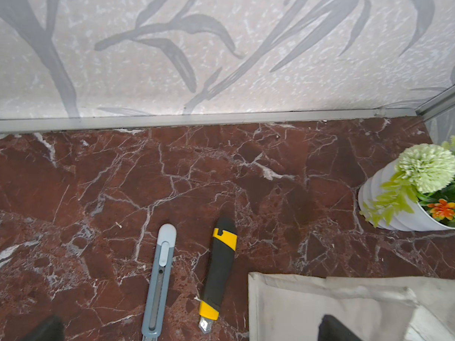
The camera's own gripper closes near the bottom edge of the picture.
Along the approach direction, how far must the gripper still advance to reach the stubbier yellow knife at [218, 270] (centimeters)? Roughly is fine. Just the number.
23
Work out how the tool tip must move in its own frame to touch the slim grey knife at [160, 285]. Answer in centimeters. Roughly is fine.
5 to the left, 20 down and 21 forward
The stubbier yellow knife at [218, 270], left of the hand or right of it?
right
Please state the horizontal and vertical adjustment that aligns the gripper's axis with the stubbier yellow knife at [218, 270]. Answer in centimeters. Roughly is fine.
4 to the right and 19 down
